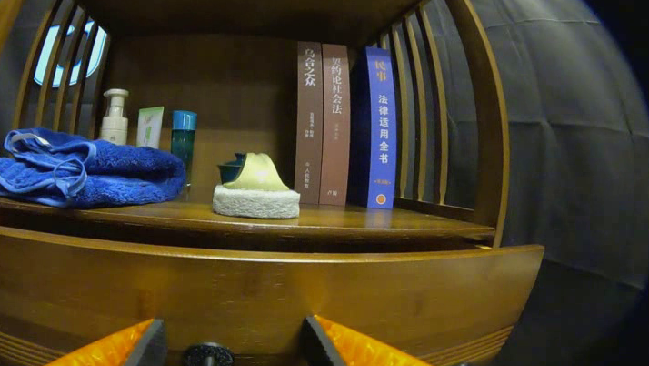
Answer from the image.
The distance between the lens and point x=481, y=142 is 30 cm.
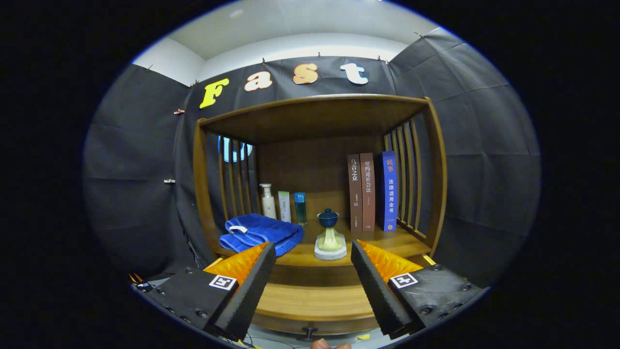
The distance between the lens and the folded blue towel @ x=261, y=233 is 34 cm.
